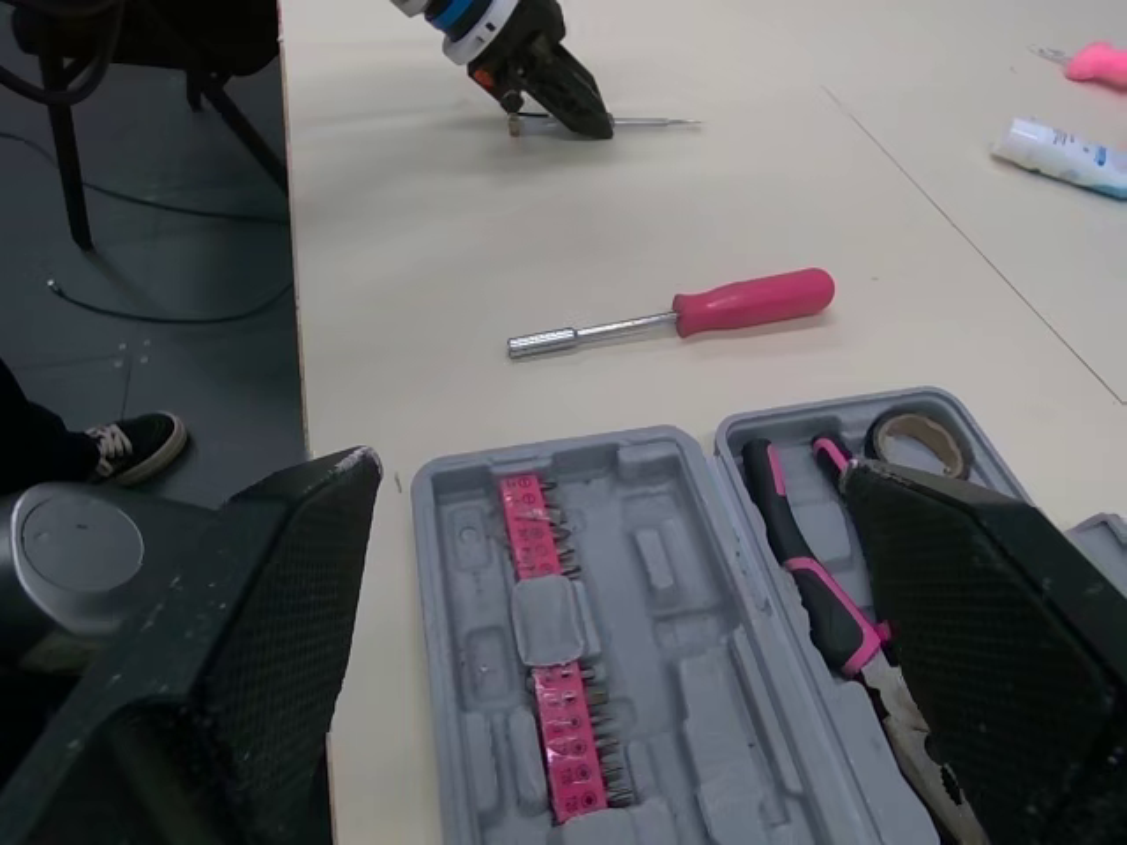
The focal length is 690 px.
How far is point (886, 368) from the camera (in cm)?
34.1
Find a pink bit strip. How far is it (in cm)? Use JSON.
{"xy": [576, 787], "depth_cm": 21.2}
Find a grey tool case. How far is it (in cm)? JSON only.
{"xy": [749, 747], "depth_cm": 22.6}
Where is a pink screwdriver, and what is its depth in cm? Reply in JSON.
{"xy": [803, 291], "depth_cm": 34.8}
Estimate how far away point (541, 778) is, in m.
0.215
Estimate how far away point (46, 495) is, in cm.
33.2
